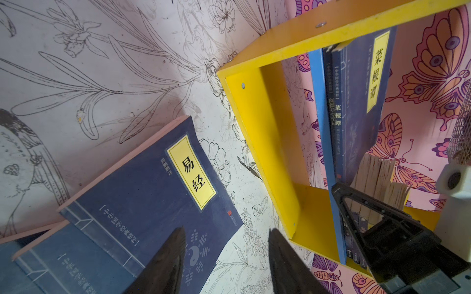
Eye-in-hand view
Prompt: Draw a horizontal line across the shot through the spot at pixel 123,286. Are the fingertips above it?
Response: yes

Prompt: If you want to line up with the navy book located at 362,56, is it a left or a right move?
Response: right

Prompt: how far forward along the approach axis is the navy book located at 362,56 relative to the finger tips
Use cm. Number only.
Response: 13.9

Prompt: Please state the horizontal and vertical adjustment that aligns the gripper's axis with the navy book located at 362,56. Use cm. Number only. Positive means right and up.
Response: [15.2, 8.6]

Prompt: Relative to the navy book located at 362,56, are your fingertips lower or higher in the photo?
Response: lower

